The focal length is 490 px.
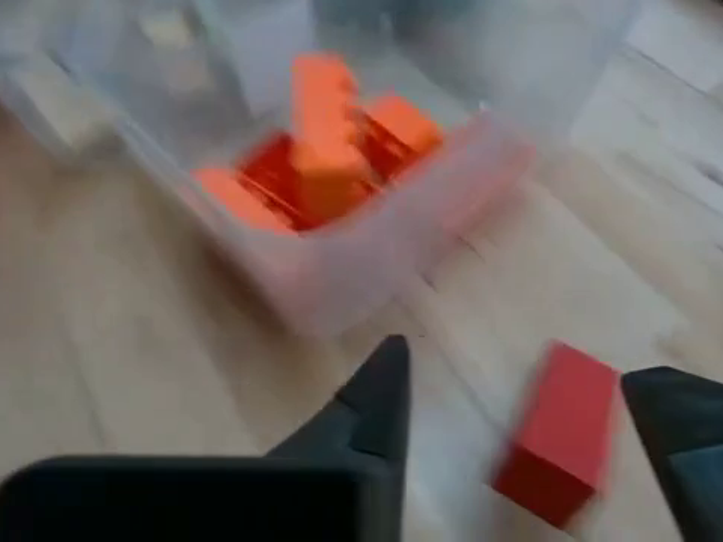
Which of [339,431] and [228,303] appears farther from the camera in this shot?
[228,303]

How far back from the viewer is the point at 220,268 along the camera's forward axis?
221 millimetres

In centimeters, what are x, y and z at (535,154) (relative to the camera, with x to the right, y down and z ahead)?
(9.2, -6.1, 25.6)

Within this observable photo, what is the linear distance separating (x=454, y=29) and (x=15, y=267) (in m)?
0.264

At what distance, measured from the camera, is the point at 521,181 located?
246 millimetres

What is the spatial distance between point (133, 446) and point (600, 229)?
0.716ft

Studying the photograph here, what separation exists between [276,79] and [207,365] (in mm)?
155

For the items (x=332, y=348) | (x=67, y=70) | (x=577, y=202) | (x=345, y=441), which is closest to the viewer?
(x=345, y=441)

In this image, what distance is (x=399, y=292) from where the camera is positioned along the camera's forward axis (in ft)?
0.694

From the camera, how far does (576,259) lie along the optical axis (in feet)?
0.719

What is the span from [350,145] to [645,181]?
0.162m

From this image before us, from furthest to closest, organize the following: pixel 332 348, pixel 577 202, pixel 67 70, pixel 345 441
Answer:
pixel 67 70 > pixel 577 202 > pixel 332 348 > pixel 345 441

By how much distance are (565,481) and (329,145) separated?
134mm

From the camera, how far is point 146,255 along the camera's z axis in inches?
8.88

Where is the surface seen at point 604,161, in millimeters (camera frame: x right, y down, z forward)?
(128, -57, 253)

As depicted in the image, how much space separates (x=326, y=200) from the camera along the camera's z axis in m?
0.183

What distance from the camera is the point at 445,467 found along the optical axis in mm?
172

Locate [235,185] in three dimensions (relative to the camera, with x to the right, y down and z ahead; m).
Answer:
(-0.050, -0.034, 0.198)

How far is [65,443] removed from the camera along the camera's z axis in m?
0.180

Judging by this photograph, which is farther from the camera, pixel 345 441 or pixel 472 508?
pixel 472 508

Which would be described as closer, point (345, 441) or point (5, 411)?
point (345, 441)

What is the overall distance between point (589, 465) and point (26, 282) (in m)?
0.234

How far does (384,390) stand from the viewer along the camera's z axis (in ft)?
0.277
